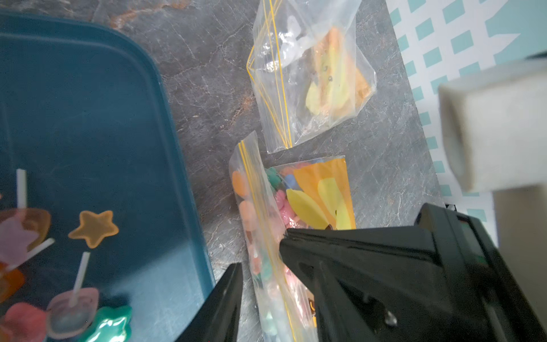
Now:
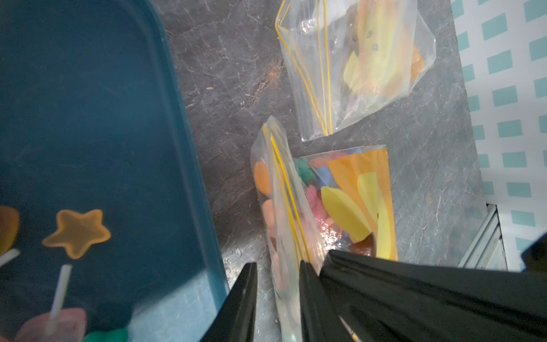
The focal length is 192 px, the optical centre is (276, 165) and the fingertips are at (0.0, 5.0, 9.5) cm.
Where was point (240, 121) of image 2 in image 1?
[221, 140]
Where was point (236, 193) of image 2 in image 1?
[218, 198]
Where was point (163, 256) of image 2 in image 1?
[159, 248]
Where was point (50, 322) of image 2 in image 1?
[73, 296]
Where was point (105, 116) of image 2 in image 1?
[115, 141]
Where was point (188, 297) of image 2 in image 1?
[179, 283]
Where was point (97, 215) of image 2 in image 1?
[108, 215]
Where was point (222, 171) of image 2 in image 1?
[206, 181]
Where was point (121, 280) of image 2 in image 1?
[125, 267]
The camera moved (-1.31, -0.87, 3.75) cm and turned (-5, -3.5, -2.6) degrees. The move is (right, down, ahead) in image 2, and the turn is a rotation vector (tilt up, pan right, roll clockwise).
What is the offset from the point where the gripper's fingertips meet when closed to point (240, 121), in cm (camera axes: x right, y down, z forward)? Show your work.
In image 1: (221, 140)
Lens distortion: small
Corrected for the turn = (221, 140) rotated by (5, 3.5, 2.6) degrees = (234, 121)
Shift in x = 234 − 240 = -6 px, too small to triangulate
Depth by eye ≈ 14.2 cm
Right of the camera ≈ -2.6 cm
Down from the camera ≈ -3.1 cm
From the fingertips = (right, down, depth) − fingertips = (-2.6, -3.1, 14.2) − (0.0, 5.0, 9.5) = (-2.6, -8.1, 4.7) cm
Between the fingers? no
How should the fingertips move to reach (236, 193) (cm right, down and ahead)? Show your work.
In image 1: (218, 198)
Lens distortion: small
Corrected for the turn = (218, 198) rotated by (5, 3.5, 2.6) degrees = (230, 178)
Shift in y = 178 − 193 = -15 px
Pixels from centre = 178 − 165 = 13 px
Depth = (focal length × move down − pixels from centre × move ahead) ÷ shift = (192 × (-0.87) − 13 × 3.75) ÷ (-15) = (-167.04 − 48.75) ÷ (-15) = -215.79 ÷ (-15) = 14.4 cm
Right of the camera = (x − centre x) × depth ÷ focal length = (236 − 276) × 14.4 ÷ 192 = -3.0 cm
Down from the camera = (y − centre y) × depth ÷ focal length = (193 − 165) × 14.4 ÷ 192 = 2.1 cm
From the fingertips = (right, down, depth) − fingertips = (-3.0, 2.1, 14.4) − (0.0, 5.0, 9.5) = (-3.0, -2.9, 4.9) cm
Between the fingers? no
